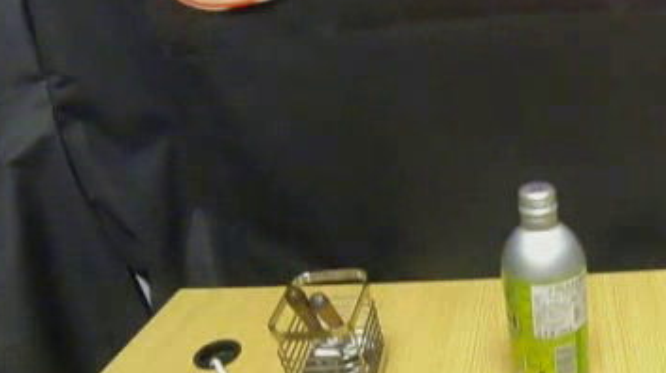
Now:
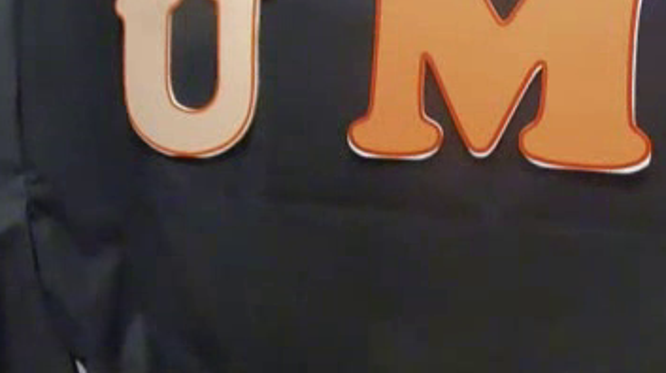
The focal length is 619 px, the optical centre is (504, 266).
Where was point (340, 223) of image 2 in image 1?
[442, 46]
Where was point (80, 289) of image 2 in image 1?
[129, 192]
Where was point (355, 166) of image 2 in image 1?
out of view
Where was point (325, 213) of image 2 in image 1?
[422, 38]
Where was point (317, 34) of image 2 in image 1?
out of view
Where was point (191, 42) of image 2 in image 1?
out of view
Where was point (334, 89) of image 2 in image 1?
out of view
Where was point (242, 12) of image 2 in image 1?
out of view
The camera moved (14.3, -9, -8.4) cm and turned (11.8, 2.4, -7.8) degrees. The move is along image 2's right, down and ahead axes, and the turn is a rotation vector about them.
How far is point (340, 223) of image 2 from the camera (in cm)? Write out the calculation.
Match in image 1: (442, 46)
Lens distortion: too large to triangulate
Depth by eye: about 78.1 cm
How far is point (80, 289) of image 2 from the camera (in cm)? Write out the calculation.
Match in image 1: (129, 192)
Lens distortion: too large to triangulate
Depth by eye: about 90.7 cm
